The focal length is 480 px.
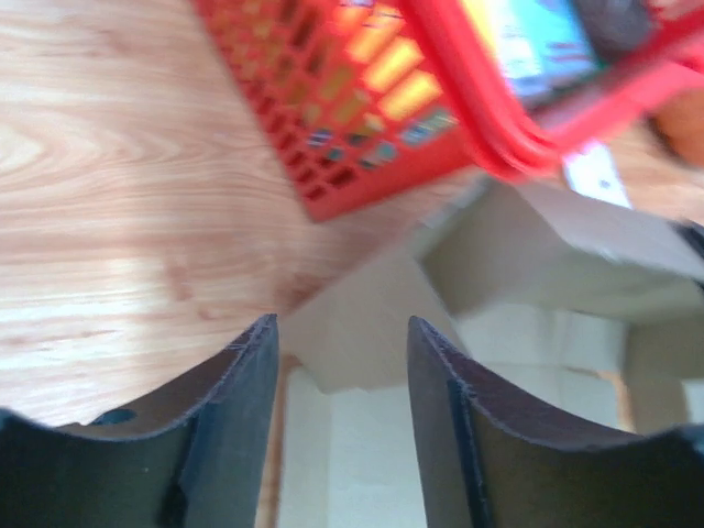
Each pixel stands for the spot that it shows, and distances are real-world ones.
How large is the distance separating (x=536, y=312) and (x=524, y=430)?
17.37 inches

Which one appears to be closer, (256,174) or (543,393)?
(256,174)

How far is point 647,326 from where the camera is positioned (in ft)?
1.661

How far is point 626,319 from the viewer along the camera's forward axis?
20.30 inches

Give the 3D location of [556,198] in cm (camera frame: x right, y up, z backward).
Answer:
(9.4, 3.0, -21.9)

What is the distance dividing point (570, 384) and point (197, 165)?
0.412 metres

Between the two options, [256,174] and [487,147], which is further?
[256,174]

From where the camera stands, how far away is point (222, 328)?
34.2cm

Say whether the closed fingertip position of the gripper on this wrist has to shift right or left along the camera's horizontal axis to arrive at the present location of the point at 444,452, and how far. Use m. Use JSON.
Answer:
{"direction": "right", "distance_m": 0.022}

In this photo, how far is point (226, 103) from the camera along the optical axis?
1.222 ft

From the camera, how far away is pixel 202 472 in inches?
2.75

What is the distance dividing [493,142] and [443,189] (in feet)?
0.953

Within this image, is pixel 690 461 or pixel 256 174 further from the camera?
pixel 256 174

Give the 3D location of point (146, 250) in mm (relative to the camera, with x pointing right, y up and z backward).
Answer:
(-143, 10, -328)

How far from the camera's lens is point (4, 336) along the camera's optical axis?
283 millimetres

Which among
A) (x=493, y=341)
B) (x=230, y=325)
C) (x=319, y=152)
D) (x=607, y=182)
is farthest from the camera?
(x=607, y=182)

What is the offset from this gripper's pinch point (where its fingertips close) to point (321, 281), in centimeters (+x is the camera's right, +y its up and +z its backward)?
(-2.1, 0.5, -23.4)

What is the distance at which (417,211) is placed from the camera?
0.437 meters

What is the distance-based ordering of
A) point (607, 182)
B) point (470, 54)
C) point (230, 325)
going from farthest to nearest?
point (607, 182) > point (230, 325) > point (470, 54)

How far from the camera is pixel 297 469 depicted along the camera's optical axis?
1.139 ft

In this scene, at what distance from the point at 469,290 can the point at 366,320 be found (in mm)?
60

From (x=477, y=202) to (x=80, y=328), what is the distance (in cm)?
25.7

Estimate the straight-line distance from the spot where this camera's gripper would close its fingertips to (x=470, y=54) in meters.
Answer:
0.103

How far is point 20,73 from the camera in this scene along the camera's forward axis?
1.021ft

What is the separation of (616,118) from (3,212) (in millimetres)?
343

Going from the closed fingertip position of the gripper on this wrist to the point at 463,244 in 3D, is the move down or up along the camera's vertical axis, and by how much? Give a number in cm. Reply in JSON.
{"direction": "up", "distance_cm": 2.8}

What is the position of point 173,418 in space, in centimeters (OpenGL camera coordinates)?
(-2.7, -2.3, -7.1)
